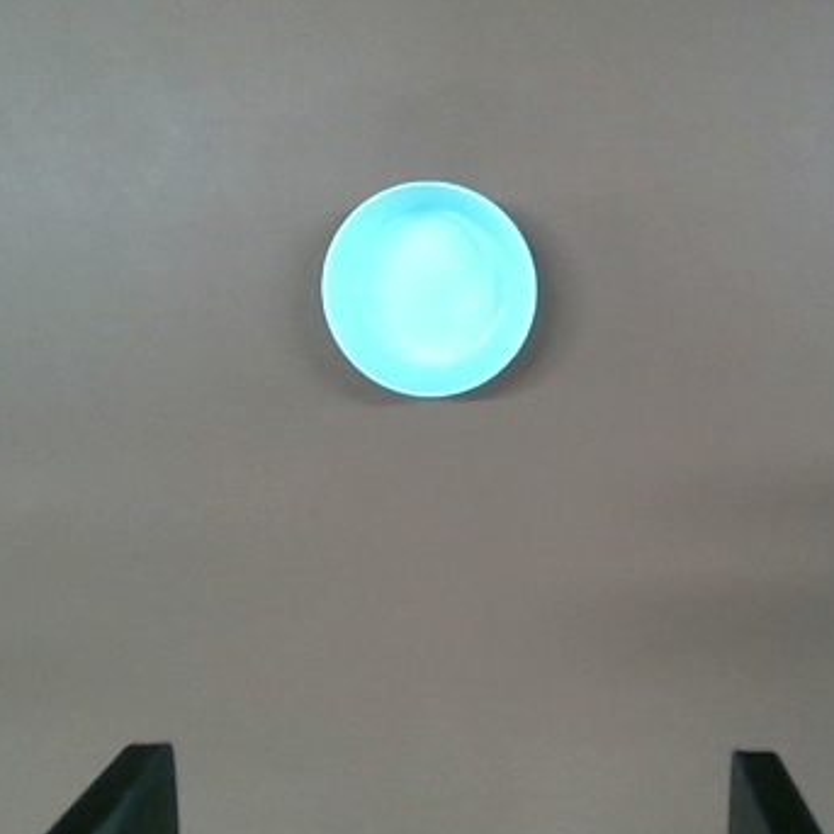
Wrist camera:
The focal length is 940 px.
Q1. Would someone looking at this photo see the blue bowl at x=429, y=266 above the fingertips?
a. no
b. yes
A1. b

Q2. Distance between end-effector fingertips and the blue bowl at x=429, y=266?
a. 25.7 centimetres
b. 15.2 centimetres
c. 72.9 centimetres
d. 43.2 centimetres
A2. d

